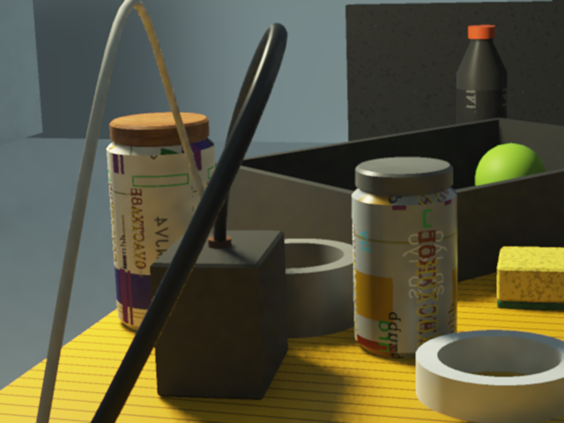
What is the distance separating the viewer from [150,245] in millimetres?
879

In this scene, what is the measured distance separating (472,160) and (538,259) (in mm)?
417

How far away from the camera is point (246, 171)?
1114 millimetres

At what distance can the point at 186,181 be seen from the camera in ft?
2.869

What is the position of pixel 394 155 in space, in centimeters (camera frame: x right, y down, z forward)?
(11.7, -5.8, 127.8)

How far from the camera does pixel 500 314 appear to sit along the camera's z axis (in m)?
0.917

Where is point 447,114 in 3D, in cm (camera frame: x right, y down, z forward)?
(22.4, -13.2, 167.1)

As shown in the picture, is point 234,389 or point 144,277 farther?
point 144,277

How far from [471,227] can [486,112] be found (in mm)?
417

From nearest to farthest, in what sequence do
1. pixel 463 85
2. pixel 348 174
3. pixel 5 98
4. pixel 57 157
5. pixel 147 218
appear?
pixel 147 218, pixel 348 174, pixel 463 85, pixel 57 157, pixel 5 98

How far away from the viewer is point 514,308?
927mm

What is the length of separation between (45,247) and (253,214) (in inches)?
119.37

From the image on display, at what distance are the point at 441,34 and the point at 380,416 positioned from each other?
39.34 inches

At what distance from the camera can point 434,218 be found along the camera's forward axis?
806mm

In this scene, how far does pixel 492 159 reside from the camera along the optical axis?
1.200 meters

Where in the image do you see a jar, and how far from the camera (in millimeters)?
[404, 254], 806 millimeters

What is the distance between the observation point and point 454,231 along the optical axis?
823 millimetres

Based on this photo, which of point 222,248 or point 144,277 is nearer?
point 222,248
